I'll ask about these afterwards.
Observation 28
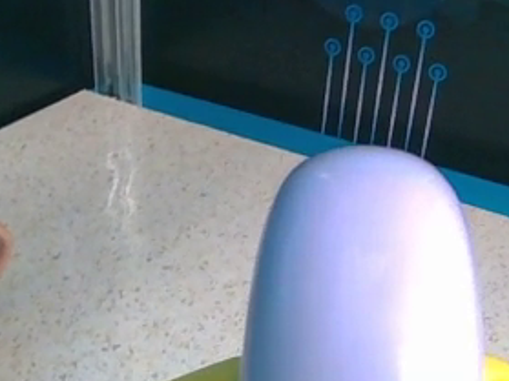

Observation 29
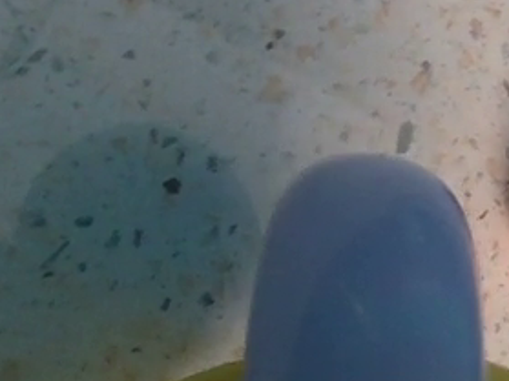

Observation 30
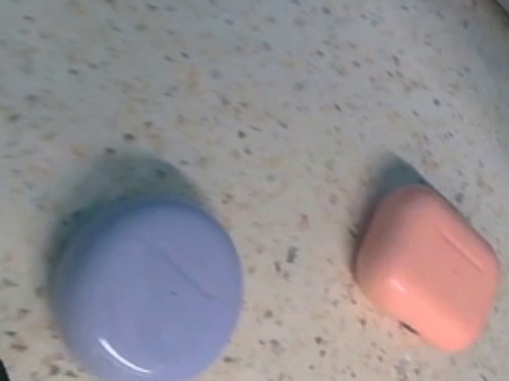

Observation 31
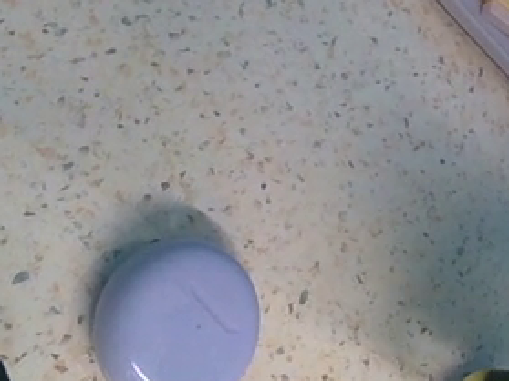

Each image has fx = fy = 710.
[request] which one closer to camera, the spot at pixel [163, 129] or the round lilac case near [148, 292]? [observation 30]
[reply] round lilac case near [148, 292]
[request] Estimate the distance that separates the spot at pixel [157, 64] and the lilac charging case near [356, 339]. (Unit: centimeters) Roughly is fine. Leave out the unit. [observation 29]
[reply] 6
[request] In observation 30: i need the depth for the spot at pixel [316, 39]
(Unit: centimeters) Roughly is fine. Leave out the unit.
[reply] 24
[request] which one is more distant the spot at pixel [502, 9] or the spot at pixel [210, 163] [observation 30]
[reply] spot at pixel [502, 9]
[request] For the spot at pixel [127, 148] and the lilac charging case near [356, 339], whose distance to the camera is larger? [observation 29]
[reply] spot at pixel [127, 148]
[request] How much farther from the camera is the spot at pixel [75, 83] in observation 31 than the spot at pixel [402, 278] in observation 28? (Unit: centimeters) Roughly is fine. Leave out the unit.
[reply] 16
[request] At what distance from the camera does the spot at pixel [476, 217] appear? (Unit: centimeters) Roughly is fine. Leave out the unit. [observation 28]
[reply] 60
